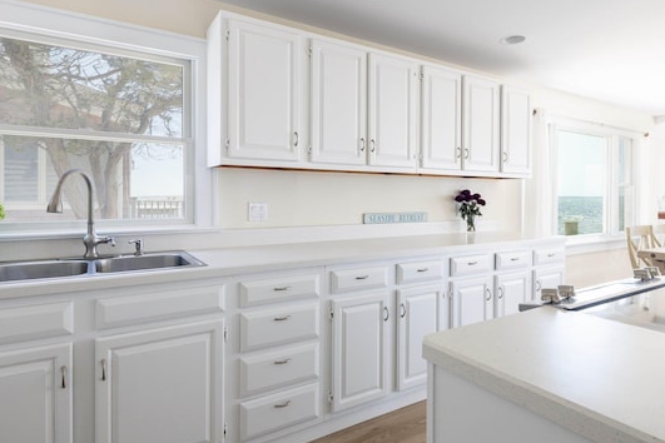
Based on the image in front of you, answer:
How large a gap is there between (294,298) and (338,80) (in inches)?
53.5

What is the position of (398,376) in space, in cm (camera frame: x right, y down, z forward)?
(39, 90, 241)

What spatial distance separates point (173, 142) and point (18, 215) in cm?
82

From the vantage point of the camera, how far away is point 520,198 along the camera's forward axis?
13.1 ft

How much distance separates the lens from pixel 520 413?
0.71m

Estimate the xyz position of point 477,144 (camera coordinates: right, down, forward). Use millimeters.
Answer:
(1139, -604, 3186)

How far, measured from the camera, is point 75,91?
2164mm

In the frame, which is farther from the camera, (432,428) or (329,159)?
(329,159)

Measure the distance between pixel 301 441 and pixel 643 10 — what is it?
3214 mm

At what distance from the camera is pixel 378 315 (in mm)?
2315

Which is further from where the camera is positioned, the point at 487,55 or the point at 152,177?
the point at 487,55

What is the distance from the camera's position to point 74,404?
160 centimetres

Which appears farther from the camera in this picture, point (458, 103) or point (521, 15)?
point (458, 103)

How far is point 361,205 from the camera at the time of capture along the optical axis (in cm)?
303

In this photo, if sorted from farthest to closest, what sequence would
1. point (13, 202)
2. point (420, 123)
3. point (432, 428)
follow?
point (420, 123) > point (13, 202) > point (432, 428)

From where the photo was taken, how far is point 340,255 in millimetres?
2180

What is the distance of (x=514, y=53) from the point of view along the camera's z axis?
10.6 ft

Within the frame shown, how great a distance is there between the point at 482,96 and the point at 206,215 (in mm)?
2258

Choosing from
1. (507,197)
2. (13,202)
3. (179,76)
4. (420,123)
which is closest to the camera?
(13,202)

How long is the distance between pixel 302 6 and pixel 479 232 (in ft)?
7.55

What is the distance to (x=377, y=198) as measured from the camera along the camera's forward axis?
311 cm

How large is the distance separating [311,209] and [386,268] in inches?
29.4

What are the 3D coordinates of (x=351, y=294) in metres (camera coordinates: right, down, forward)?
(0.10, 0.39, 2.21)
